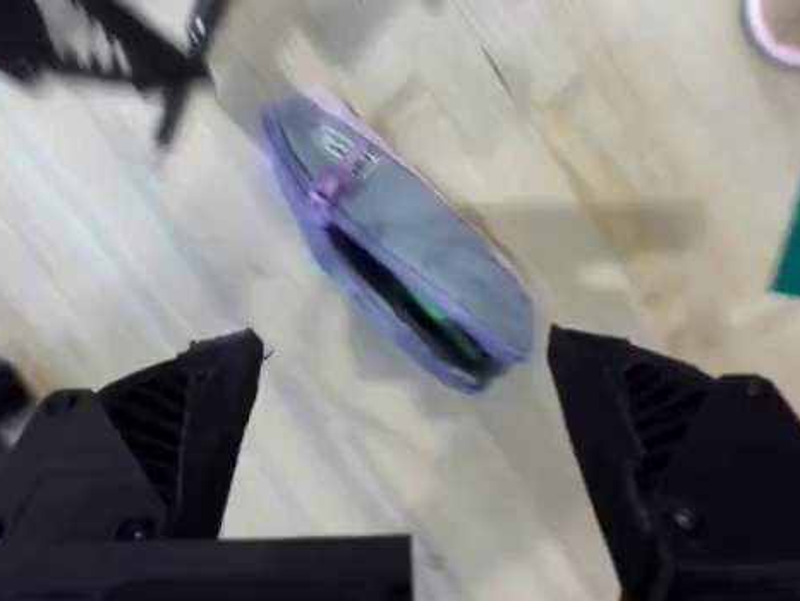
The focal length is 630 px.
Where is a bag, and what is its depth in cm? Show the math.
Location: (393, 258)
Edge pixels: (259, 110), (512, 363)
Span in the image = sqrt((512 - 259)^2 + (363 - 110)^2) = 358 px
Physical span ≈ 20.8 cm
Depth = focal length * physical span / span in the image = 630 * 20.8 / 358 = 36.6 cm
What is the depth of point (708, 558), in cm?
10.1
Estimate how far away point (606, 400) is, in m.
0.15
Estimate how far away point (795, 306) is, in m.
0.42
